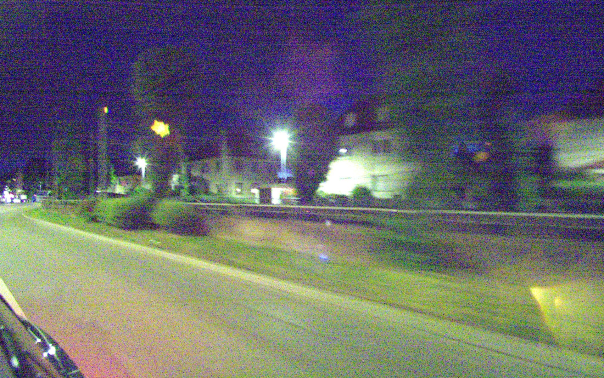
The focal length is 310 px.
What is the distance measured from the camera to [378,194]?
25.9 m

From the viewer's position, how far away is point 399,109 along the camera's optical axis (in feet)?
17.0

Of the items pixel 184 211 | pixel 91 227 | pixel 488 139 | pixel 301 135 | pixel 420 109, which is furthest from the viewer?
pixel 301 135

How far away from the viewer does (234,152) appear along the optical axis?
3991cm

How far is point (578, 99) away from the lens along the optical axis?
18.6 metres

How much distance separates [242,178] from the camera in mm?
40371

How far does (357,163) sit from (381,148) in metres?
2.40

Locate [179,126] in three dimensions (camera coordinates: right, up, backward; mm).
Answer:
(-4522, 2279, -12040)

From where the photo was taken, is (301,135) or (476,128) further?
(301,135)

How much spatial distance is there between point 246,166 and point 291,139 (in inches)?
930

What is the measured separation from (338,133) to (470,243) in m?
14.3

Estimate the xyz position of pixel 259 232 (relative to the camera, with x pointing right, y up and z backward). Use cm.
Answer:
(-97, -109, -791)

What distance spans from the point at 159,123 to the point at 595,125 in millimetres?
22484

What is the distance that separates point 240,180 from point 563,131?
1248 inches

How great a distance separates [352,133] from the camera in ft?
90.2

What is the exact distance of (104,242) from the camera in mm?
9640

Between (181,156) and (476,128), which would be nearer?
(476,128)

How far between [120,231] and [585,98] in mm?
25329

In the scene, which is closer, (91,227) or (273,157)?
(91,227)

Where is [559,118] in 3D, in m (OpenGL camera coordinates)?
(15.07, 3.88, -18.07)

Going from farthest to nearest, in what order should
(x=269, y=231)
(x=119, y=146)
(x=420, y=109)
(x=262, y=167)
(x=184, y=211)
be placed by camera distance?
1. (x=262, y=167)
2. (x=119, y=146)
3. (x=184, y=211)
4. (x=269, y=231)
5. (x=420, y=109)

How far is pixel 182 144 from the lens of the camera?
38.3ft

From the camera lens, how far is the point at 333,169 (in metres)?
18.0
